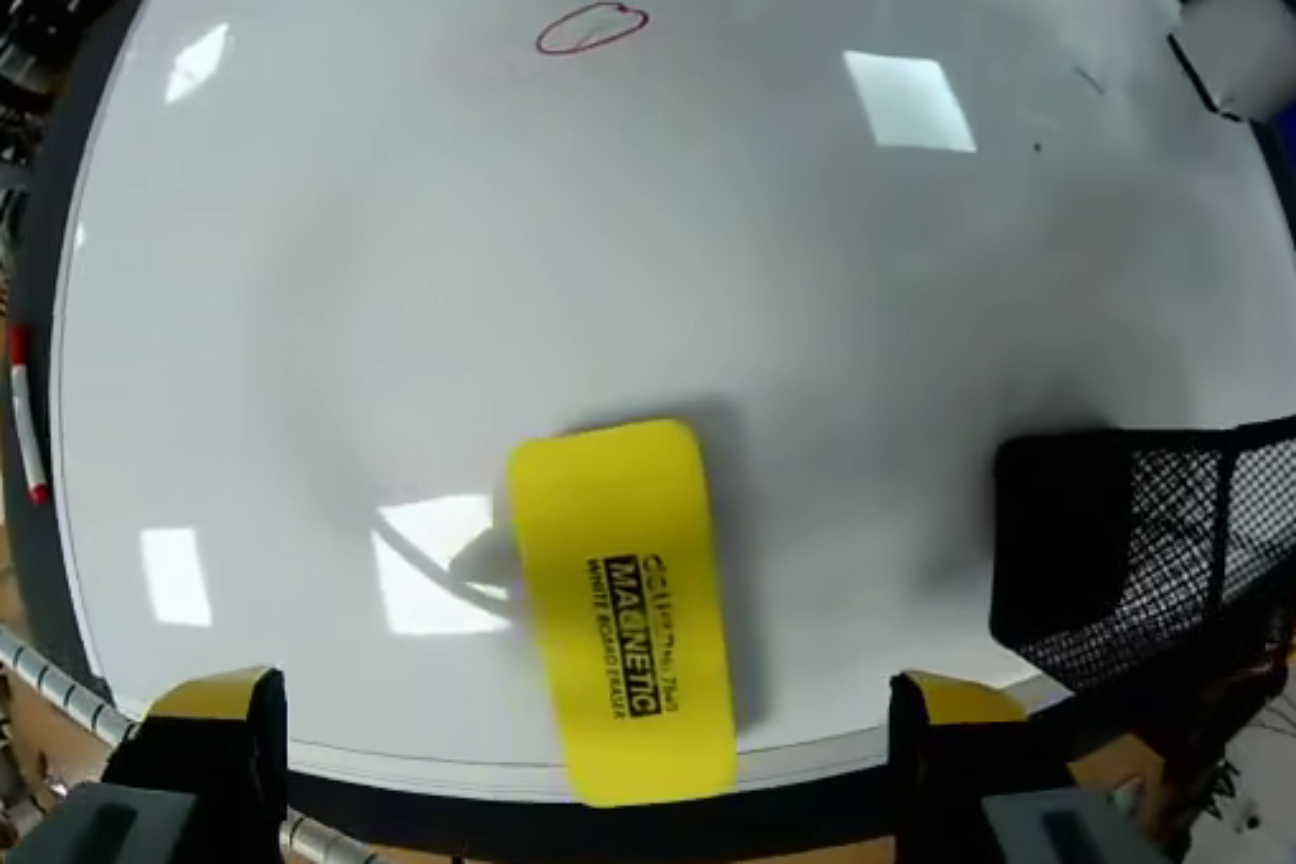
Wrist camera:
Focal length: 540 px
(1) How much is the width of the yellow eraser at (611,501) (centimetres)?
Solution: 4.7 centimetres, roughly.
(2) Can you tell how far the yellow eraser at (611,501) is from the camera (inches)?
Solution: Maybe 5.2 inches.
